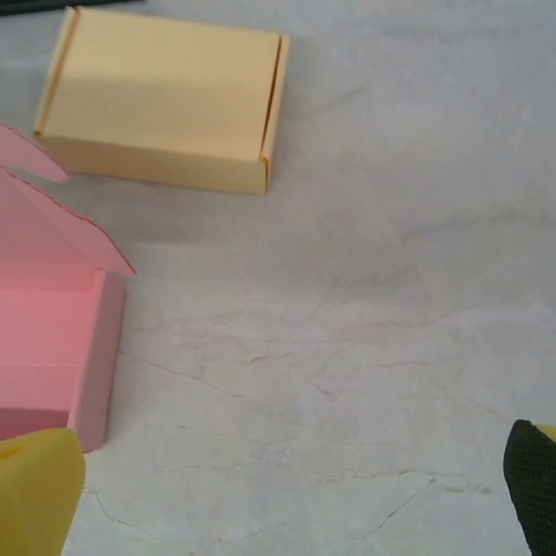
On which side, left or right, of the fingers is the pink paper box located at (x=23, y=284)? Tell me briefly.

Easy: left.

what's the forward distance to the pink paper box from the fingertips along the tool axis
Use cm. No need to be exact. Tell me briefly.

Approximately 19 cm.

